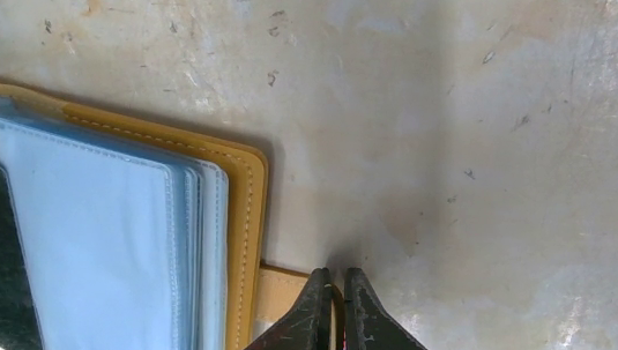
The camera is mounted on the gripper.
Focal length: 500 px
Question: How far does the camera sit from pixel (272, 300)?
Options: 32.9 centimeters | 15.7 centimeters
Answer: 15.7 centimeters

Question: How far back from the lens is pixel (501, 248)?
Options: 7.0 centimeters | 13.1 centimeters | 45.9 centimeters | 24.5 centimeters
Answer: 13.1 centimeters

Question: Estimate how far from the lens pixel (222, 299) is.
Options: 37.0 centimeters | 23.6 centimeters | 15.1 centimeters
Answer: 15.1 centimeters

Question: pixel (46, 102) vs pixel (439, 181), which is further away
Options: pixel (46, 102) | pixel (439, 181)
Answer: pixel (46, 102)

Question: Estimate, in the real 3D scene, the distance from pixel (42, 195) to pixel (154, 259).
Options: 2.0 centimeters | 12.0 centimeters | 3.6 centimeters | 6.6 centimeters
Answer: 3.6 centimeters

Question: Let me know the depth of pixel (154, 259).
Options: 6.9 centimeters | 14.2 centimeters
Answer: 14.2 centimeters

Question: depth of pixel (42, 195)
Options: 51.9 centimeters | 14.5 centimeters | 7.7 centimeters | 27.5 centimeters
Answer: 14.5 centimeters

